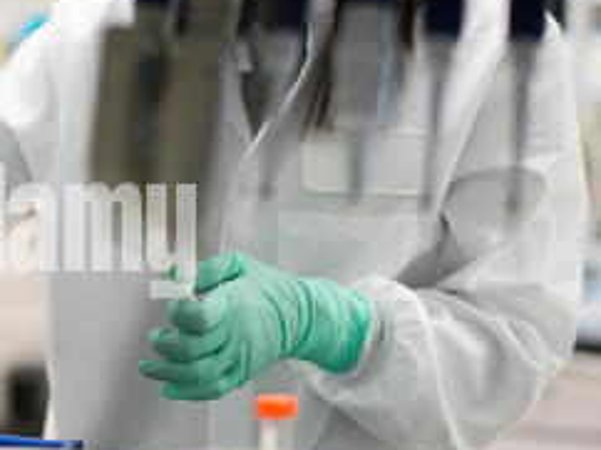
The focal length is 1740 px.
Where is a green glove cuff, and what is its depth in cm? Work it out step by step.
Pixel: (331, 326)
Endpoints: (329, 279), (334, 374)
Size in the image = √((334 − 329)² + (374 − 279)²) = 95 px
Actual size ≈ 7.5 cm
Distance from the camera = focal length × actual size ÷ size in the image = 1740 × 7.5 ÷ 95 = 137.4 cm
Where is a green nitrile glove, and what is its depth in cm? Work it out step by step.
Pixel: (254, 326)
Endpoints: (140, 361), (368, 304)
Size in the image = √((368 − 140)² + (361 − 304)²) = 235 px
Actual size ≈ 18.1 cm
Distance from the camera = focal length × actual size ÷ size in the image = 1740 × 18.1 ÷ 235 = 134.0 cm
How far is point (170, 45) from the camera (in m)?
1.02
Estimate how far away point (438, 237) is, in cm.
151.0
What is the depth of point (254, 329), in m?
1.32
